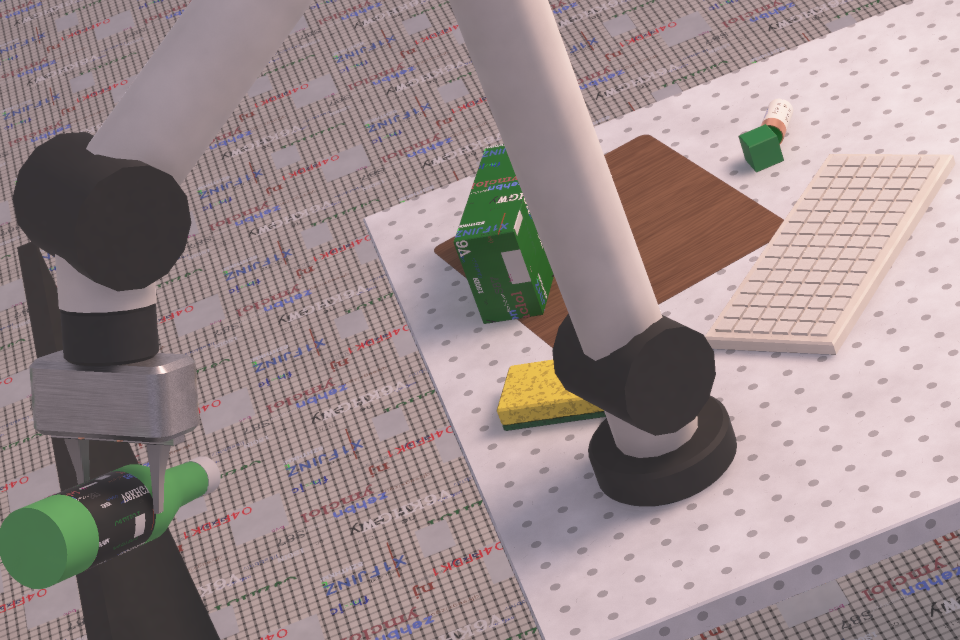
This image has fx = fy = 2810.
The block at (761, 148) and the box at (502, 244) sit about 0.30 m from each other.
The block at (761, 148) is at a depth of 2.75 m.
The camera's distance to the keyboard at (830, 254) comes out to 2.57 m.
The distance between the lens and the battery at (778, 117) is 2.79 m.
